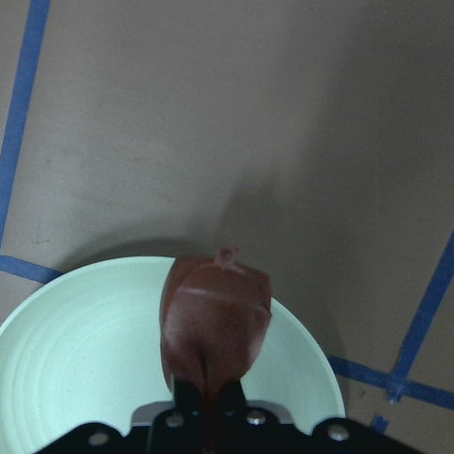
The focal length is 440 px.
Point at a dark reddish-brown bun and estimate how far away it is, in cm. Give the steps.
Pixel: (214, 318)
Opposite edges: (160, 333), (253, 362)
Size in pixels = √((253 - 160)² + (362 - 333)²) = 97 px
Actual size ≈ 3.4 cm
Depth = focal length × actual size / size in pixels = 440 × 3.4 / 97 = 15.4 cm
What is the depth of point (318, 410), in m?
0.232
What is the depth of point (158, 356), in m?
0.247
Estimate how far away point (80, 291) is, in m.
0.231
